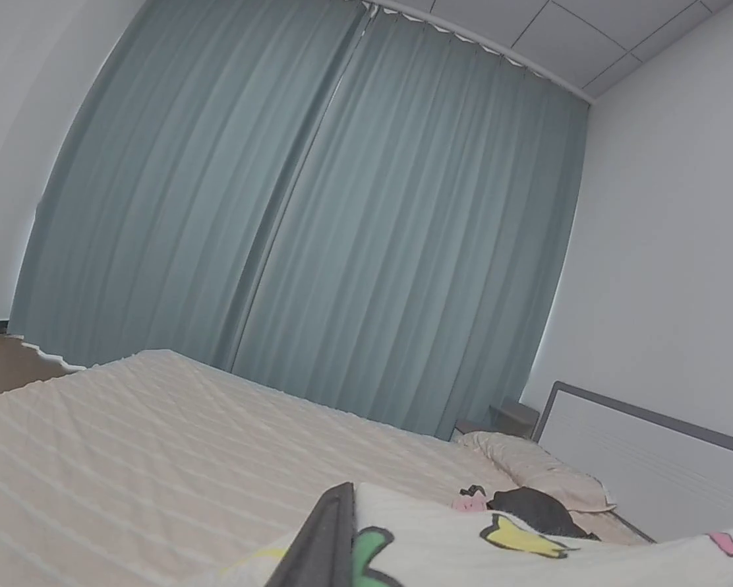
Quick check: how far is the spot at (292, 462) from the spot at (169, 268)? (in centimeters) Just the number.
134.1
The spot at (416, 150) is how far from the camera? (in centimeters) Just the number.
192.7
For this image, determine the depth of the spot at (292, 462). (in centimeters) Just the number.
85.1
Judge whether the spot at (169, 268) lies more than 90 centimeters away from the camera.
Yes
